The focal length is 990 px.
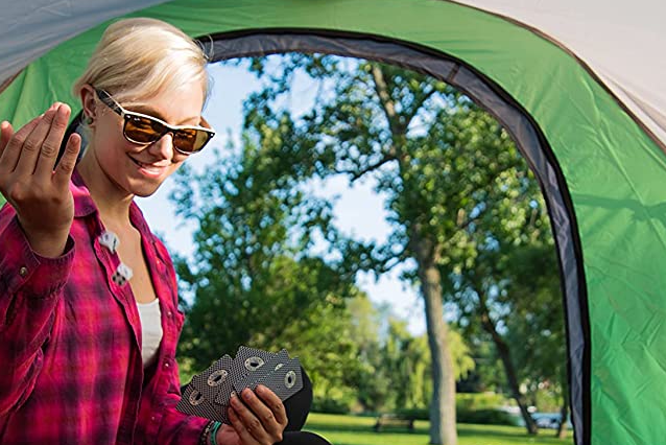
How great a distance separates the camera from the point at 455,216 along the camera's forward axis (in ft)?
39.5

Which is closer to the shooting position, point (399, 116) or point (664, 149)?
point (664, 149)

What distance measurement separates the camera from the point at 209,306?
14.1 metres

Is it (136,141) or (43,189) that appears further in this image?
(136,141)

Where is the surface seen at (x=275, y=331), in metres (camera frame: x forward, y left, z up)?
(14.15, 0.82, -1.56)

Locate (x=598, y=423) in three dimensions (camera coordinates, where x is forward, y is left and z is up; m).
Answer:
(2.87, -0.78, -0.59)

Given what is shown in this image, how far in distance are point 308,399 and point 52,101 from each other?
59.1 inches

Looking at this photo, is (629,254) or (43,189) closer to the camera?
(43,189)

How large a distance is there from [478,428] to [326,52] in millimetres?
12356

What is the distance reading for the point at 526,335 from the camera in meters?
15.9

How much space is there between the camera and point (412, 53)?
312 cm

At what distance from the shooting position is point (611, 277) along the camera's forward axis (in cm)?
293

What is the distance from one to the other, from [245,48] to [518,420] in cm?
1374

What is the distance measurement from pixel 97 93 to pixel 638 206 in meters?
1.71

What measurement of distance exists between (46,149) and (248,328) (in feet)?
42.2

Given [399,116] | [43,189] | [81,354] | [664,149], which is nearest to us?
[43,189]

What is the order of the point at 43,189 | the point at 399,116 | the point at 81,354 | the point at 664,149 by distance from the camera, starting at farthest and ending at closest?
1. the point at 399,116
2. the point at 664,149
3. the point at 81,354
4. the point at 43,189

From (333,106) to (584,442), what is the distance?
32.2 ft

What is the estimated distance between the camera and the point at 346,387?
16.2 m

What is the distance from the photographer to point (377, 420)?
13.9 m

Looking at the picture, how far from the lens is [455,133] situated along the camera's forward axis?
12.1m

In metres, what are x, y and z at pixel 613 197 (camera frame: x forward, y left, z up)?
(2.95, -0.84, 0.07)

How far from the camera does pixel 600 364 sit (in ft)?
9.50
